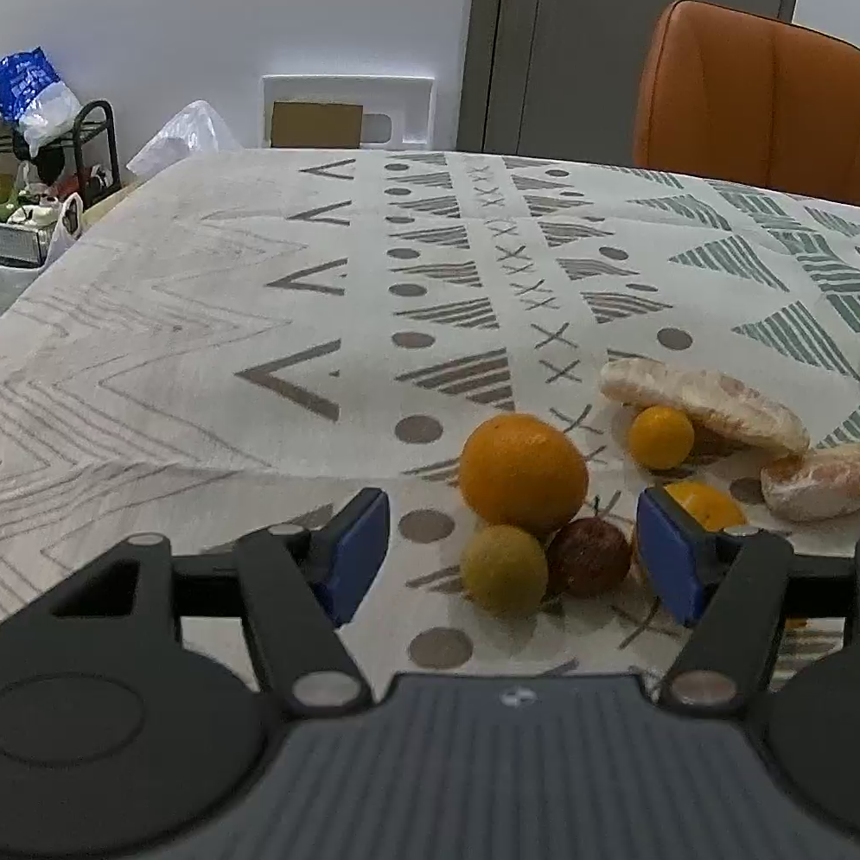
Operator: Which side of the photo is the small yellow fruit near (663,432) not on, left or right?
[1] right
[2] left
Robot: [2]
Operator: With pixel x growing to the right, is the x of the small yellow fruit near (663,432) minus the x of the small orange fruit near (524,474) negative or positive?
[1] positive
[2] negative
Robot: [1]
